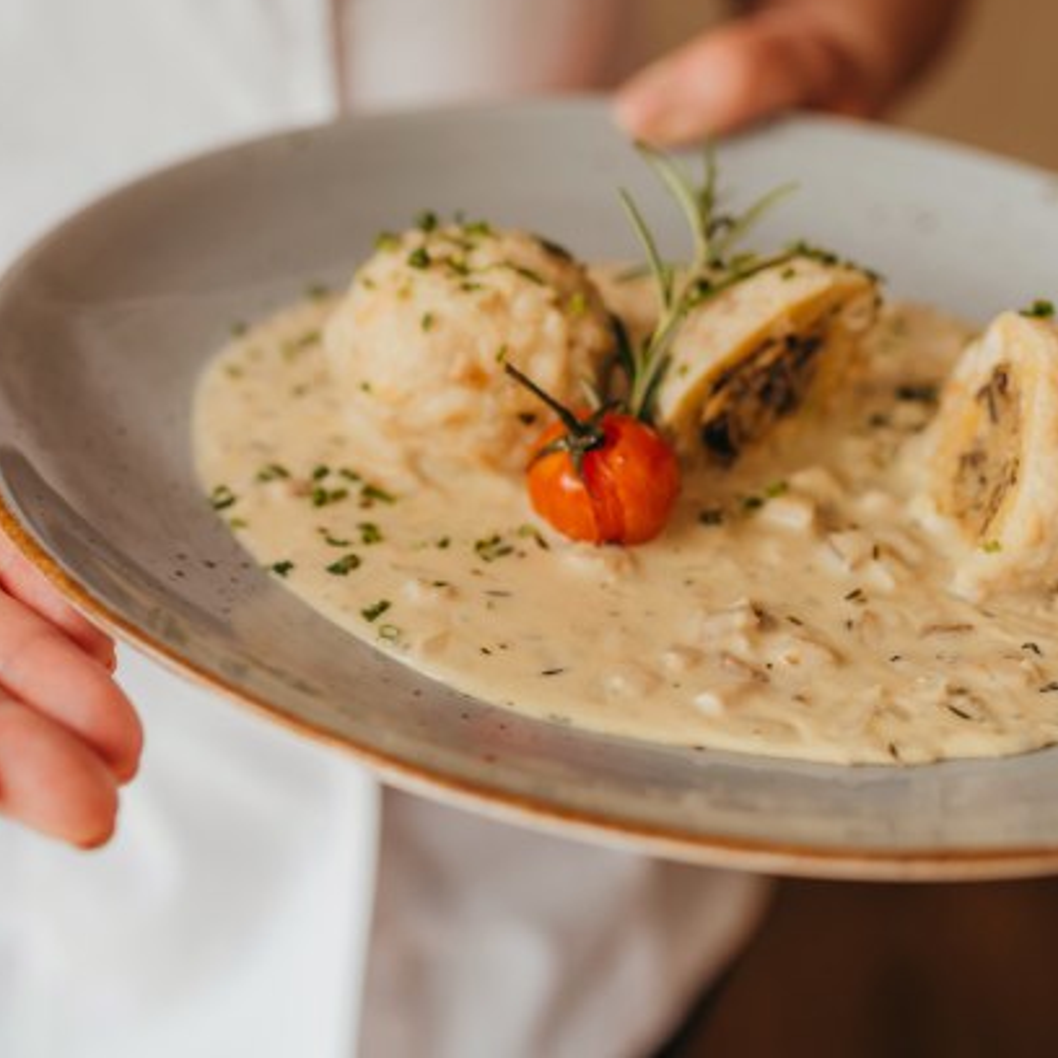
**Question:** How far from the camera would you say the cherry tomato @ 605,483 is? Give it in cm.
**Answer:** ~50.9cm.

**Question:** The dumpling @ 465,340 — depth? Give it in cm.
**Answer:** ~54.0cm.

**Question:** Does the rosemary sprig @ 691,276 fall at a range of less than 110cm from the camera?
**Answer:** Yes.

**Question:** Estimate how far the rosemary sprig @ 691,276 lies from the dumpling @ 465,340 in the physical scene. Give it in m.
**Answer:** ~0.059m.

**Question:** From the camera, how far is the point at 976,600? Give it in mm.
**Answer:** ~508mm.

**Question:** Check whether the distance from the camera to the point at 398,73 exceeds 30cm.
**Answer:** Yes.

